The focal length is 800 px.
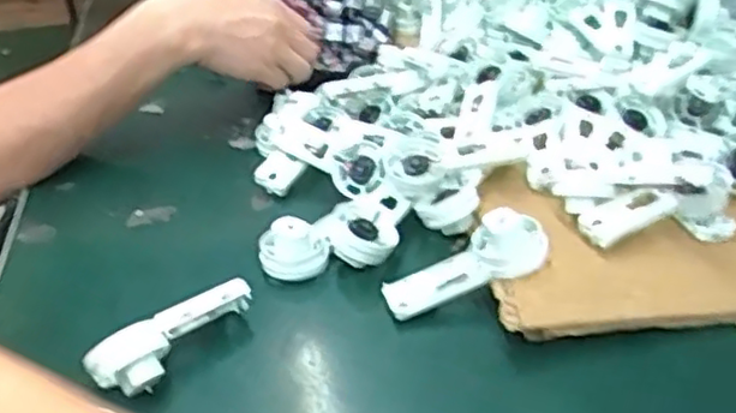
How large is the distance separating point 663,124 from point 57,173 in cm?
45.0

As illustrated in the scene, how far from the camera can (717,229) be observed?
0.46 m

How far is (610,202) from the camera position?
46.6cm

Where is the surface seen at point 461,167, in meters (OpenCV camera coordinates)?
(0.060, -0.025, 0.513)

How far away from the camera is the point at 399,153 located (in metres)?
0.54

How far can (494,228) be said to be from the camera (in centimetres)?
43.9

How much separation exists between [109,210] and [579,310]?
334 millimetres

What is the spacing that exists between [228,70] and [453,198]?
25.1 centimetres

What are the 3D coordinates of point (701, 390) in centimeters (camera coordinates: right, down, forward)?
(16.1, 8.9, 38.6)

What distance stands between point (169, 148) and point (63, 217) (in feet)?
0.45

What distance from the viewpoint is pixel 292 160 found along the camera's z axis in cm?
58.0

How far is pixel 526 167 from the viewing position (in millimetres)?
520

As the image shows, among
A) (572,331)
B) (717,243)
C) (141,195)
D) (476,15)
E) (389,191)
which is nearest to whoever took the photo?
(572,331)

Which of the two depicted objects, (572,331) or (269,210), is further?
(269,210)

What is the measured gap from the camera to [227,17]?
632 millimetres

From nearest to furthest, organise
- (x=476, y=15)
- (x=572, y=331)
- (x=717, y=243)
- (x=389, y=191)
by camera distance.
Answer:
(x=572, y=331) → (x=717, y=243) → (x=389, y=191) → (x=476, y=15)

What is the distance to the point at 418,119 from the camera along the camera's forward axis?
0.59 meters

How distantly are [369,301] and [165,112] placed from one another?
366 mm

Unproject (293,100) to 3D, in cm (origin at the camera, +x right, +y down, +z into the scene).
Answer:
(-6.3, -9.0, 68.0)

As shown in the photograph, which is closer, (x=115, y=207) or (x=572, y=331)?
(x=572, y=331)

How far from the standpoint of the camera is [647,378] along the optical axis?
1.310 feet

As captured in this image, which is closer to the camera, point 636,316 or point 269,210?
point 636,316

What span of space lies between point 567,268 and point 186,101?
456 millimetres
